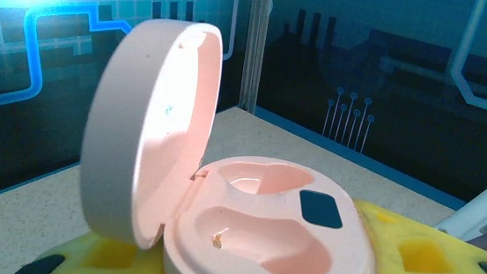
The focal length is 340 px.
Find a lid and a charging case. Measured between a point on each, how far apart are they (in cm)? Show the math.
Lid: at (150, 62), depth ≈ 6.0 cm
Charging case: at (259, 233), depth ≈ 7.4 cm
Difference across the image ≈ 4.0 cm
Depth difference = 7.4 − 6.0 = 1.4 cm
Straight-line distance = √(difference across the image² + depth difference²) = √(4.0² + 1.4²) = 4.2 cm
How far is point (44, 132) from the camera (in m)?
0.606
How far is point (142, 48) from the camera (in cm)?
6.2
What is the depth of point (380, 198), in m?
0.681
